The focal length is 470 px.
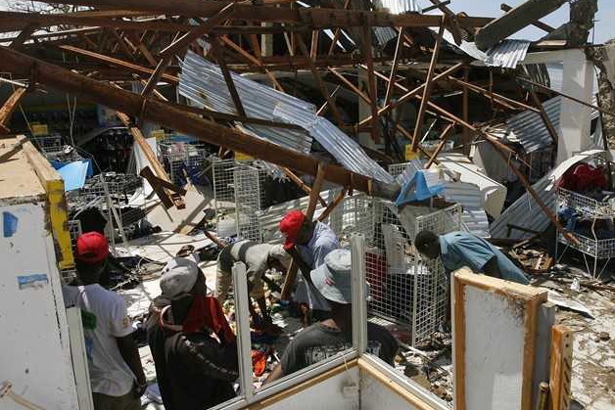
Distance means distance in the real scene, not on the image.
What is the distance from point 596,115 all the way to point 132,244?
897 centimetres

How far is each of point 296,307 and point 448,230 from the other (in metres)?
2.05

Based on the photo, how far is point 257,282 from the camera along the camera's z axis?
5151 millimetres

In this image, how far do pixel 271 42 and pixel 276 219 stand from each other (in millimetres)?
7500

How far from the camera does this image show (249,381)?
2.54 m

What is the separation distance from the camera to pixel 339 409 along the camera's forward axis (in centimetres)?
300

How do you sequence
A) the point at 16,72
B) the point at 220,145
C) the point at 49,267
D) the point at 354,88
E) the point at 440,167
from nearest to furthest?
1. the point at 49,267
2. the point at 16,72
3. the point at 220,145
4. the point at 440,167
5. the point at 354,88

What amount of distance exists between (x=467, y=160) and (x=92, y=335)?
725 cm

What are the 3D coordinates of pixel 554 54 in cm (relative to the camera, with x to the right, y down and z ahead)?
(427, -260, 783)

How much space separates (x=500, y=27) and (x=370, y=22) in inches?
147

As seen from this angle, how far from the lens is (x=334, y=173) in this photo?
4.95 m

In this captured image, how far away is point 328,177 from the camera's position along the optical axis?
16.2 feet

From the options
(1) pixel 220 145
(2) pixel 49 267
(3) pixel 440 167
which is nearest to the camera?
(2) pixel 49 267

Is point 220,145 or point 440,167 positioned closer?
point 220,145

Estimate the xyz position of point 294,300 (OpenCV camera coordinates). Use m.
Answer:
(-0.14, 1.07, 5.32)

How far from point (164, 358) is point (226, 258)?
225 centimetres

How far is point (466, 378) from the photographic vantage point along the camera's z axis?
2.16 metres

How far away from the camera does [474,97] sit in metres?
13.0

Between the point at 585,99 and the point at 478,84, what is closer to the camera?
the point at 585,99

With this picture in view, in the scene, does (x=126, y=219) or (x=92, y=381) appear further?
(x=126, y=219)

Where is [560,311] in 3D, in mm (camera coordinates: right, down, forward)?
(3224, 1357, 5913)

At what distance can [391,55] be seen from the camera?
10.9 m

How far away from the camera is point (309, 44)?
1254 centimetres
